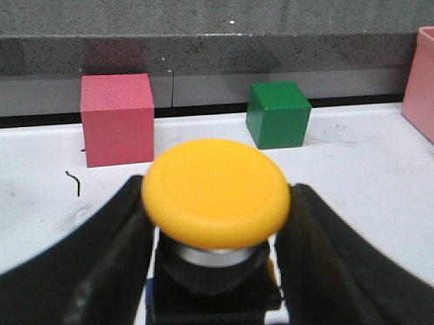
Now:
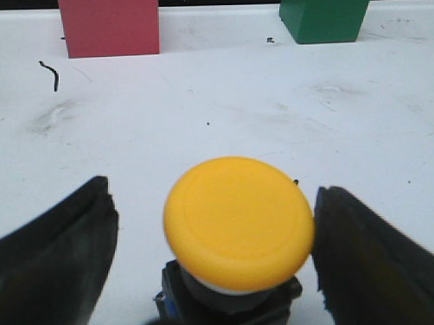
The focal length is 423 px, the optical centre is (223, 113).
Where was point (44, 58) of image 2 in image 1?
[69, 168]
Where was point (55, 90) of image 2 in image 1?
[78, 195]
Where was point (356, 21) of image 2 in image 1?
[301, 132]
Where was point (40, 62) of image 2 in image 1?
[66, 172]
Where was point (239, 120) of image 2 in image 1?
hidden
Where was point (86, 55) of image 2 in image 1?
[99, 165]
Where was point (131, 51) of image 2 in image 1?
[133, 160]
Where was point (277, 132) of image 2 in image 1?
hidden
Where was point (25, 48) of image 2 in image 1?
[54, 160]
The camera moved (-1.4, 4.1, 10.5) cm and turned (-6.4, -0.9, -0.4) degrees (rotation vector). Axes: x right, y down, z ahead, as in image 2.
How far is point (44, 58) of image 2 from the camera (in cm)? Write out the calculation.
In image 1: (69, 168)
Lens distortion: small
Without the rotation = (69, 168) rotated by (6.4, 0.9, 0.4) degrees = (77, 119)
Disparity in y = 119 - 58 = 61 px
Pixels from centre = 119 - 113 = 6 px
Depth = (focal length · move down - pixels from centre · move ahead) / disparity = (423 · 4.1 - 6 · 10.5) / 61 = (1734.3 - 63) / 61 = 1671.3 / 61 = 27.4 cm
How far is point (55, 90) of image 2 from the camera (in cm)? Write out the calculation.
In image 1: (78, 195)
Lens distortion: small
Without the rotation = (78, 195) rotated by (6.4, 0.9, 0.4) degrees = (87, 146)
Disparity in y = 146 - 90 = 56 px
Pixels from centre = 146 - 113 = 33 px
Depth = (focal length · move down - pixels from centre · move ahead) / disparity = (423 · 4.1 - 33 · 10.5) / 56 = (1734.3 - 346.5) / 56 = 1387.8 / 56 = 24.8 cm
